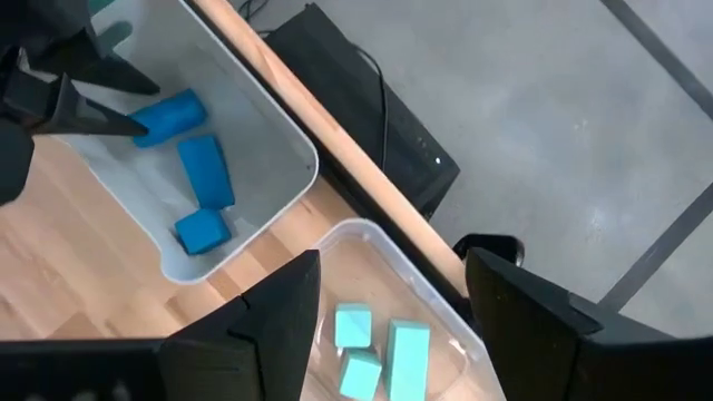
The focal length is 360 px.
Query: Find the true width of the light teal block at pixel (352, 315).
Result: 2.9 cm.
Query: In the actual world, the blue cube at pixel (202, 228) is how far from the light teal block at pixel (352, 315)?
Result: 14.5 cm.
Query: Camera-to-light teal block at pixel (352, 315) range?
Result: 30.0 cm.
